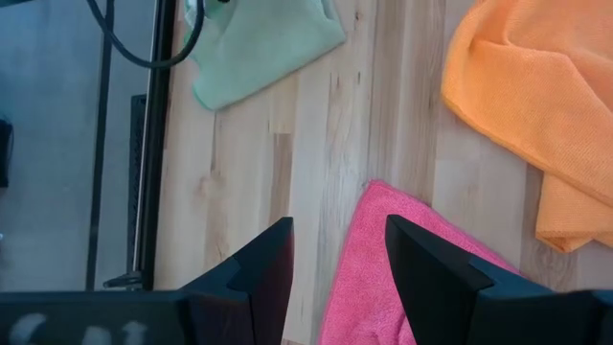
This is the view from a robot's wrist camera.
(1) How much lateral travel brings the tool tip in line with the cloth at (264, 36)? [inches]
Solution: Roughly 2.9 in to the left.
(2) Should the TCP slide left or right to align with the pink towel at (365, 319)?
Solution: That's right.
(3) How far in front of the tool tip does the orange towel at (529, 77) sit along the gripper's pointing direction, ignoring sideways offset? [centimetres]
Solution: Estimated 22.0 cm.
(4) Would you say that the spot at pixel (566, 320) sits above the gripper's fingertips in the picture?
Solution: No.
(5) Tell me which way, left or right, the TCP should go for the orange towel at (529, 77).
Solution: The answer is right.
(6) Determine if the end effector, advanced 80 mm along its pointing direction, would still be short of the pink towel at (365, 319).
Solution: Yes
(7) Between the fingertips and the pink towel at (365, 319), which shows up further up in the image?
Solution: In the image, the fingertips appear further up.
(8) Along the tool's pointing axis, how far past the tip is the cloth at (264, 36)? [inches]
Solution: 14.8 in forward.
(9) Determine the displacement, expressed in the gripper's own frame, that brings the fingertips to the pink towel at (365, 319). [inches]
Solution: The fingertips will meet the pink towel at (365, 319) after a gripper-frame move of 2.1 in to the right, 8.8 in down and 7.2 in forward.
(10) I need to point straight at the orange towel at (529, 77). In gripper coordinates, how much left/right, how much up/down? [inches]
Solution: Go 8.0 in to the right and 1.7 in up.
